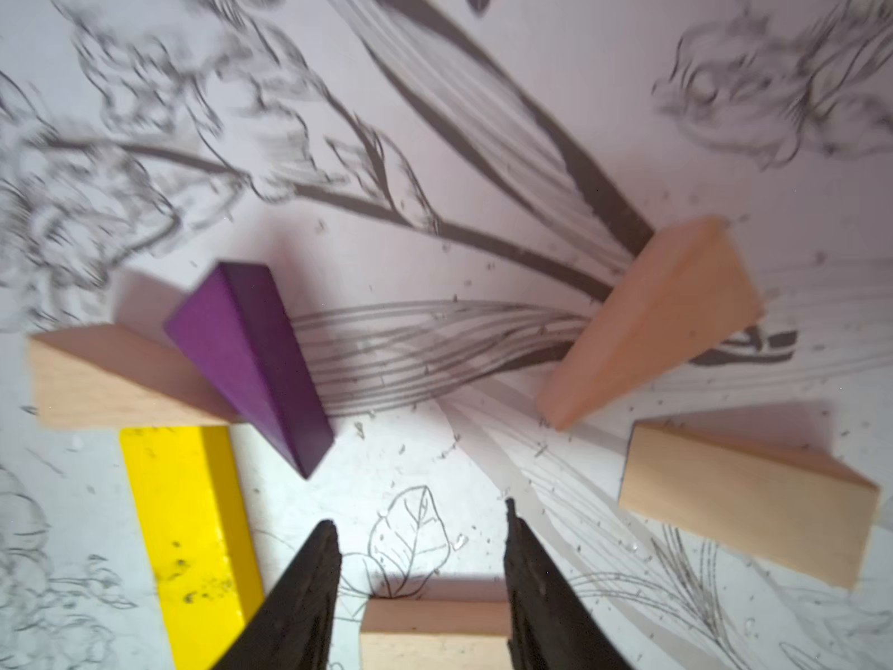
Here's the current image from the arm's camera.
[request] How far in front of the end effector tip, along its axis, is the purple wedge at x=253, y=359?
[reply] 1.1 in
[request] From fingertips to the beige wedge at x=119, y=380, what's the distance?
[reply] 3.8 in
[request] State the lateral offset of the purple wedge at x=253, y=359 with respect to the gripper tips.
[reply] left by 1.9 in
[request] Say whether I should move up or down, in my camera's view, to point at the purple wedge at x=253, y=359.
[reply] up
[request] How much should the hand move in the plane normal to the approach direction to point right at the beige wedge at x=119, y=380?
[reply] left by 3.5 in; up by 1.0 in
